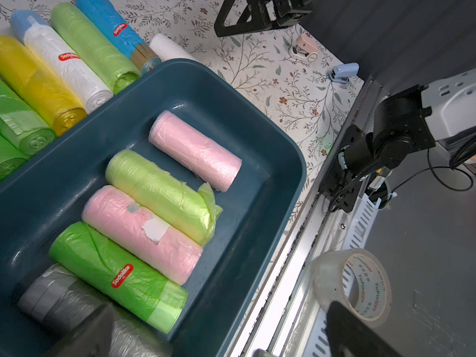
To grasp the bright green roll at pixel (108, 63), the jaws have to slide left.
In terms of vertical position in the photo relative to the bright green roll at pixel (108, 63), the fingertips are further down.
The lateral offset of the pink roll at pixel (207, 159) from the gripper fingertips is 1.5 cm to the left.
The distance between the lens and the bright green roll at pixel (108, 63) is 29.5 cm.
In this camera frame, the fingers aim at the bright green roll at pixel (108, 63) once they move up.
